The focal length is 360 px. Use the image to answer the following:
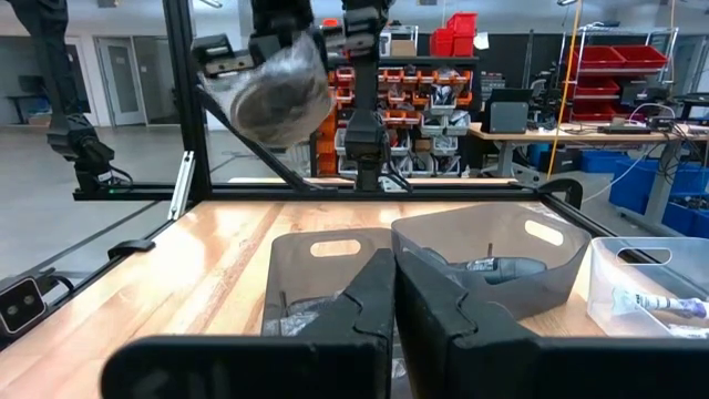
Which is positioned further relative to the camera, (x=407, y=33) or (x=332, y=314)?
(x=407, y=33)

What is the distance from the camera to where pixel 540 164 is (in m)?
3.51

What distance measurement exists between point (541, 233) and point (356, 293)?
44.7cm

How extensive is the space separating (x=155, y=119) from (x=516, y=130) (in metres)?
4.42

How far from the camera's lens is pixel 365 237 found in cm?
41.0

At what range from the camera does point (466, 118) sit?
228.6 cm

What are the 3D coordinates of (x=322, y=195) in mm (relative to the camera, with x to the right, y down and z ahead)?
(-69, -15, 773)

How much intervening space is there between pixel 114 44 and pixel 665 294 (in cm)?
554.3

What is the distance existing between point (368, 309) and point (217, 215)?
2.203 ft

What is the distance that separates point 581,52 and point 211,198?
12.119ft

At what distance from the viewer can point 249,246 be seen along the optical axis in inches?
21.86

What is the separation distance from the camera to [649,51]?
3317 mm

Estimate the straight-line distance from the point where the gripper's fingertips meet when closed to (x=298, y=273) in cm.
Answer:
31.5

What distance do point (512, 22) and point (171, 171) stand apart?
3.64 meters

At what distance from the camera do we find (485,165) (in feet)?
9.66

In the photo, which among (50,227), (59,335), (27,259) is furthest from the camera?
(50,227)

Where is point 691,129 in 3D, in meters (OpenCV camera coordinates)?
(2.199, -0.481, 2.329)

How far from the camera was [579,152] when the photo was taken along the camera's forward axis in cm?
352.8

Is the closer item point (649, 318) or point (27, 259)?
point (649, 318)

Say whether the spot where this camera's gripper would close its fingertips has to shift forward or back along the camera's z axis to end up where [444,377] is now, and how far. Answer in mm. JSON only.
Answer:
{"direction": "back", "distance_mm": 49}

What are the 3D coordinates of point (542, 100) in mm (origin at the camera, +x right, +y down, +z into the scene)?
(1208, -660, 2308)

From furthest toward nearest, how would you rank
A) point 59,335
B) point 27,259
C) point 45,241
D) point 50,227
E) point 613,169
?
1. point 613,169
2. point 50,227
3. point 45,241
4. point 27,259
5. point 59,335

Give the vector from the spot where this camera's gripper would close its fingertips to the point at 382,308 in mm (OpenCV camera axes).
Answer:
(-5, 2, -41)

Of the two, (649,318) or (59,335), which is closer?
(649,318)

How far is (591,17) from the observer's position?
11.910ft

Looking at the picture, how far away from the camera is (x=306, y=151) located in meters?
3.03

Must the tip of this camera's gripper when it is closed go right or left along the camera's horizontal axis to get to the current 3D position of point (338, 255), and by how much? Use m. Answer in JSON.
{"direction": "left", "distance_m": 0.030}
